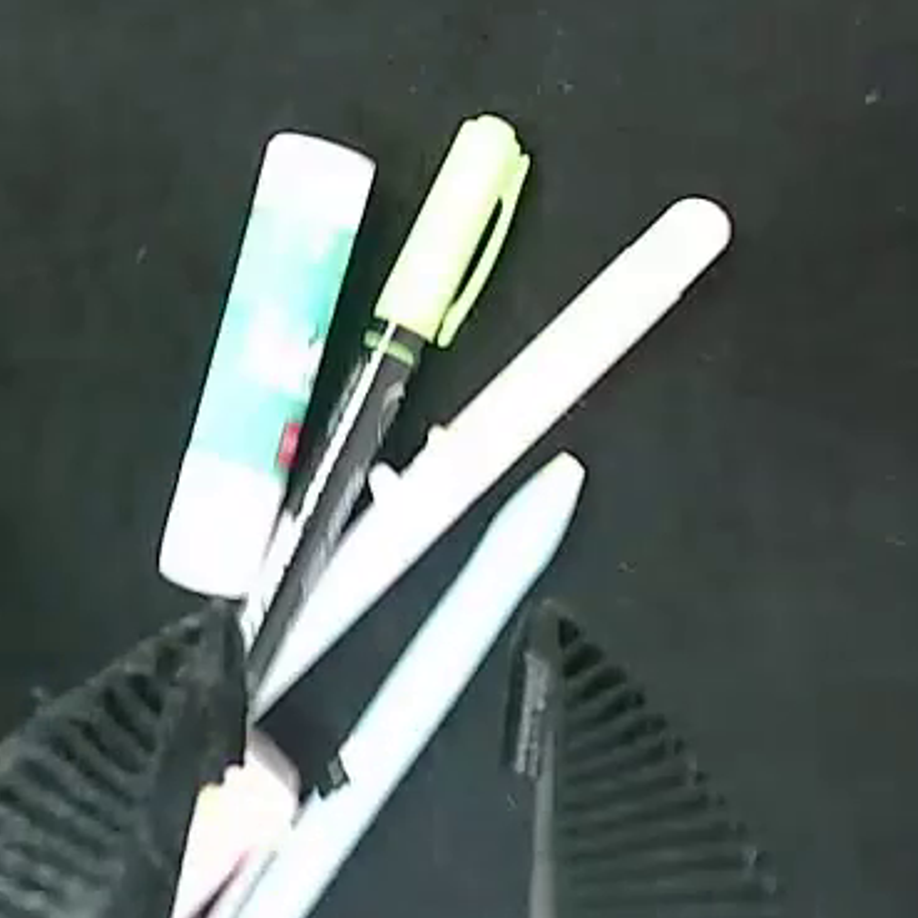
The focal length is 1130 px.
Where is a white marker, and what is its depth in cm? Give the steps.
Location: (553, 384)
Edges: (301, 610), (713, 202)
Size in pixels = √((713 - 301)² + (610 - 202)²) = 580 px
Actual size ≈ 10.6 cm
Depth = focal length · actual size / size in pixels = 1130 · 10.6 / 580 = 20.7 cm
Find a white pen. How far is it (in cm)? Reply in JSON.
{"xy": [414, 692], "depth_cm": 21.8}
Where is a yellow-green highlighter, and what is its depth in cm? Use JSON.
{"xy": [451, 235], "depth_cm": 20.4}
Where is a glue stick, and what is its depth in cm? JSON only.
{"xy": [267, 359], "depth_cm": 20.6}
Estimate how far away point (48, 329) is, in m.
0.220
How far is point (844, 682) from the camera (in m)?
0.217
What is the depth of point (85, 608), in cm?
23.1
